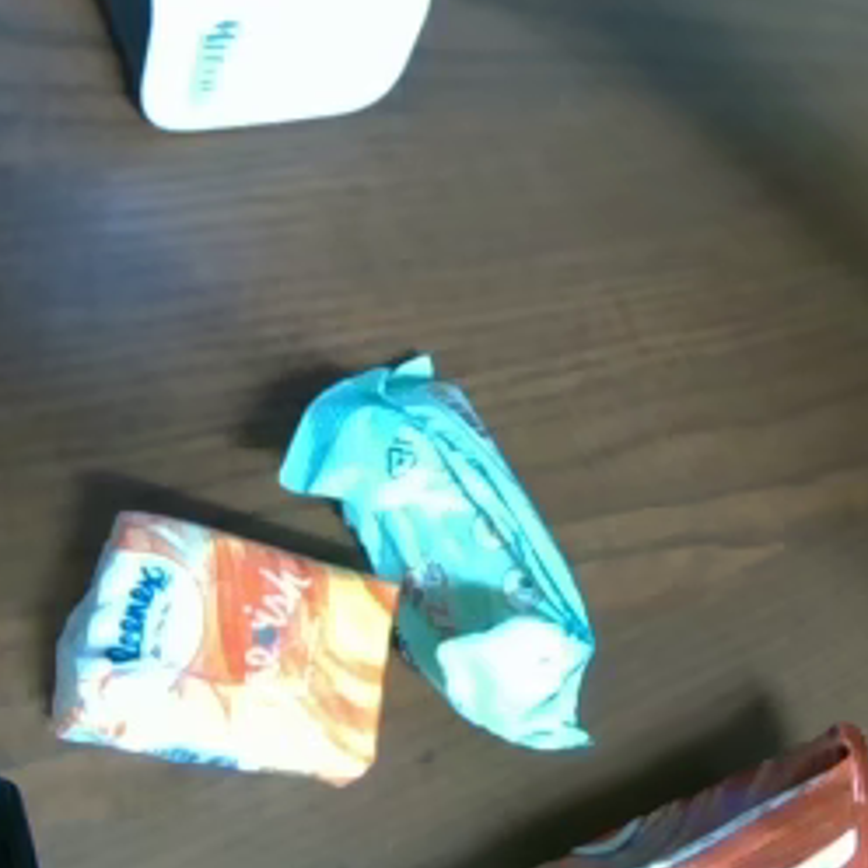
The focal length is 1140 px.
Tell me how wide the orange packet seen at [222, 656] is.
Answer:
It measures about 5.3 centimetres.
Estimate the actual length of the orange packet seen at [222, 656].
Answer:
Looks like 7.4 centimetres.
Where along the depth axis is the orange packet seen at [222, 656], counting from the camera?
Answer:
It's 26.9 centimetres away.
